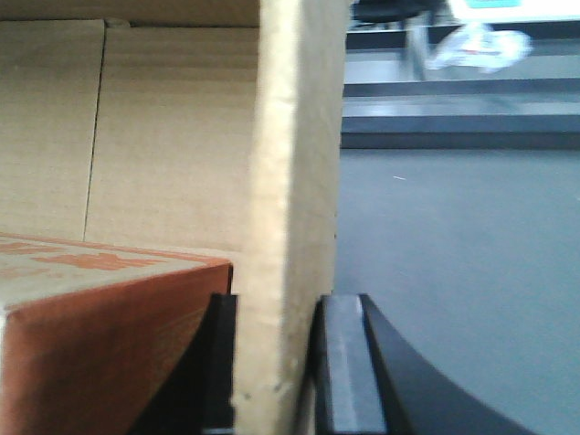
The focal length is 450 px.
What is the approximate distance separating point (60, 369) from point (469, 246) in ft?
2.148

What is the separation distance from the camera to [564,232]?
0.668 metres

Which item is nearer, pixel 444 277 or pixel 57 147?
pixel 57 147

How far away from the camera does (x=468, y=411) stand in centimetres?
6.5

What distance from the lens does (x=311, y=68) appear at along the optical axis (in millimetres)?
94

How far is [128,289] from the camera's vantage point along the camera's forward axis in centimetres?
14.0

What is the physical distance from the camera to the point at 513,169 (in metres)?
0.767

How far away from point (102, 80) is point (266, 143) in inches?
10.17

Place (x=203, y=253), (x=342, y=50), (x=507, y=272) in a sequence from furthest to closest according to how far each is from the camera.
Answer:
(x=507, y=272) → (x=203, y=253) → (x=342, y=50)

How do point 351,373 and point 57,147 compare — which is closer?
point 351,373

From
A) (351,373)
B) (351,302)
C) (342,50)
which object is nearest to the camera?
(351,373)

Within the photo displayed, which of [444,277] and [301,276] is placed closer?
[301,276]

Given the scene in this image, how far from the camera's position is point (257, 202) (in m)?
0.078

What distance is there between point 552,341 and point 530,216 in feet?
0.706

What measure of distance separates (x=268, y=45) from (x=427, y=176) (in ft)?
2.448

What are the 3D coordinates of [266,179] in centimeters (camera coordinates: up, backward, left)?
(0.7, -7.9, 0.4)

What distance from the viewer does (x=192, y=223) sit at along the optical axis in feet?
0.916

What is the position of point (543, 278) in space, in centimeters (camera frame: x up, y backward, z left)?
(-8.2, -62.3, -34.4)

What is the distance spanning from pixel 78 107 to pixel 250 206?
10.43 inches

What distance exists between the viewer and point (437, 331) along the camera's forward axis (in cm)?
59.8

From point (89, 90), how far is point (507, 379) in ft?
1.752

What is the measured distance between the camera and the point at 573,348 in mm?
547

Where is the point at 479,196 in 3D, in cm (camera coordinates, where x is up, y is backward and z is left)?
(3.4, -74.3, -31.0)
